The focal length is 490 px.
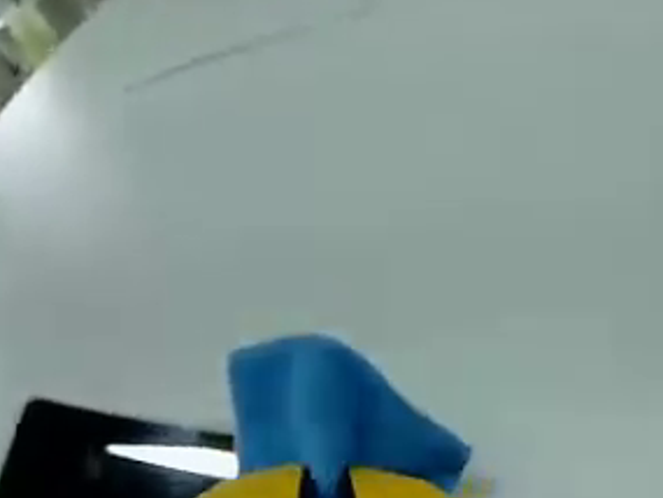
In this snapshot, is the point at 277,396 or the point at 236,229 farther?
the point at 236,229

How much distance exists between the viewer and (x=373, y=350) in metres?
0.202

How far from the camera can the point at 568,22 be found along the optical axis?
0.292m

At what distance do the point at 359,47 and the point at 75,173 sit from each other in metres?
0.289

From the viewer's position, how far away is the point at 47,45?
11.008ft

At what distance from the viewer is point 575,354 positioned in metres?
0.167

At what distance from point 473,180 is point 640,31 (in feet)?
0.593

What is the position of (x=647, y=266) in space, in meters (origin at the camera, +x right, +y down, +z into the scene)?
(0.133, 0.007, 0.175)

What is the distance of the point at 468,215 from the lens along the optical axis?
226mm

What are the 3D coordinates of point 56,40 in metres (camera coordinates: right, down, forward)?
(-2.259, -1.750, 3.359)

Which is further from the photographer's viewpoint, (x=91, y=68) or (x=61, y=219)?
(x=91, y=68)

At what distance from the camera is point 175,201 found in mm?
323

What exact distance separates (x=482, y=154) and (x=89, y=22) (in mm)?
1013

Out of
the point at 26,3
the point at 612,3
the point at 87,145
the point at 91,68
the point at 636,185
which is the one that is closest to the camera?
the point at 636,185

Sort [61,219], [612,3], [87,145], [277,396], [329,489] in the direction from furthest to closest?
[87,145], [61,219], [612,3], [277,396], [329,489]

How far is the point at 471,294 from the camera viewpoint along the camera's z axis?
20.1cm

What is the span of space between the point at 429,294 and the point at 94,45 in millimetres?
785

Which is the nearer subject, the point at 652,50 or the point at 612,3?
the point at 652,50

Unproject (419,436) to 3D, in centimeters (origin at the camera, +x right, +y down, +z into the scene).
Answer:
(2.2, 4.6, 11.2)

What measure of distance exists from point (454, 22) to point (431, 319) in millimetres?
249

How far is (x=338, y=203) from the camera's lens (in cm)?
26.3

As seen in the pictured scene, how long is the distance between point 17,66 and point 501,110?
16.733ft

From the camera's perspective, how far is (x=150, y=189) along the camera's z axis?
1.139 feet
